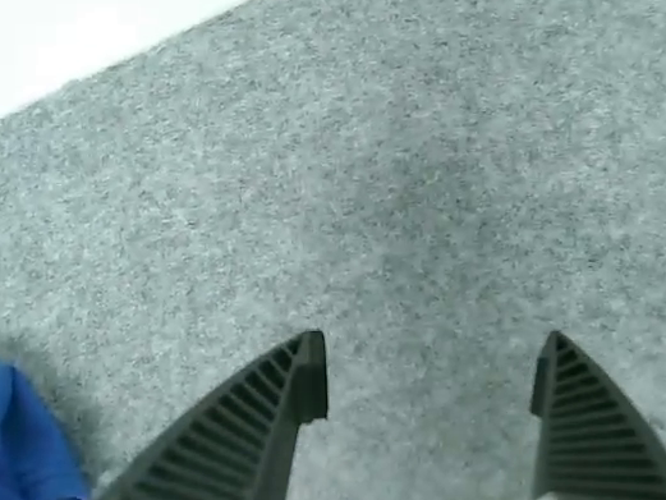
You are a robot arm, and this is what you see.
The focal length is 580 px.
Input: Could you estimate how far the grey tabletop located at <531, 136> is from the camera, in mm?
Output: approx. 275 mm
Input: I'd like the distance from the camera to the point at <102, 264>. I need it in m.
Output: approx. 0.289 m
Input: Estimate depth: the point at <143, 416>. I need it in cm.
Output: approx. 26.6 cm
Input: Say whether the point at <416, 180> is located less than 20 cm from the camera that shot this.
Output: nope
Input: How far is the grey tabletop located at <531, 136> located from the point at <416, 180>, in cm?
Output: approx. 6.0 cm
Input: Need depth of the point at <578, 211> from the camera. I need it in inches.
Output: approx. 10.3 in
